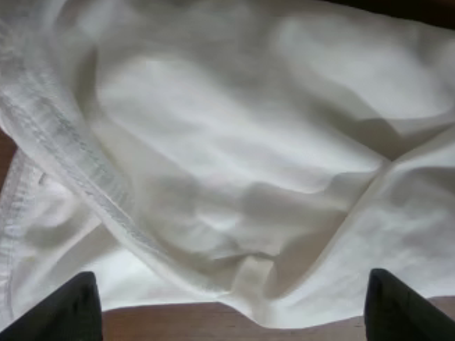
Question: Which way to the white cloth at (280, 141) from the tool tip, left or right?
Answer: Right

